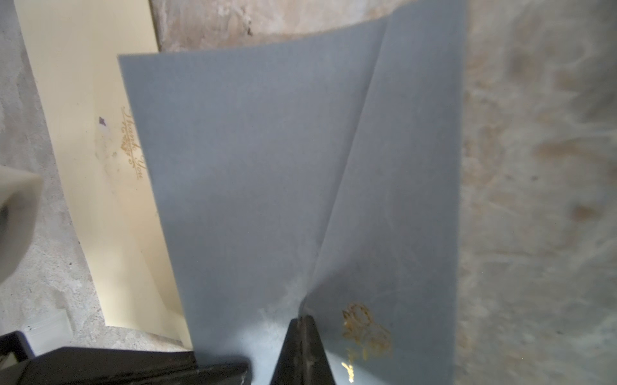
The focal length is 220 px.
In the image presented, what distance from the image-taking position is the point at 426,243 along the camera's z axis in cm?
7.2

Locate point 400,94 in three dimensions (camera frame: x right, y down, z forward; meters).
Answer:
(0.032, -0.033, 0.068)

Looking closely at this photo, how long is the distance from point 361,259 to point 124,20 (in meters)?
0.15

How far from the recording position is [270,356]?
10.5 centimetres

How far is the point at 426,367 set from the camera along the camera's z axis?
78 millimetres

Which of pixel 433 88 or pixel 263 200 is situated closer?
pixel 433 88

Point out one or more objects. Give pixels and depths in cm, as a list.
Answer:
- cream letter [93,99]: 12.6 cm
- grey envelope [250,167]: 9.0 cm

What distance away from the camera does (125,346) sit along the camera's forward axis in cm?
16.6

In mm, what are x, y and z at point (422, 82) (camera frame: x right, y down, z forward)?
(38, -35, 66)

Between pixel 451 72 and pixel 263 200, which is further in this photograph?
pixel 263 200

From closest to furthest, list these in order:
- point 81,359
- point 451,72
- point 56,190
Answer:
point 451,72 → point 81,359 → point 56,190

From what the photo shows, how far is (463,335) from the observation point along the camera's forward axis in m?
0.07

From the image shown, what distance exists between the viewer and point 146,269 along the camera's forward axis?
0.13 meters

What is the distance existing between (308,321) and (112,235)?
0.14 meters

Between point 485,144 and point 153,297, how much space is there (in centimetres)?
17.5

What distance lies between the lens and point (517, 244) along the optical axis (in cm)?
6.3

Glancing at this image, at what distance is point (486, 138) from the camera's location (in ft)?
0.20

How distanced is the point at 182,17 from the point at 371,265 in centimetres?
12.9
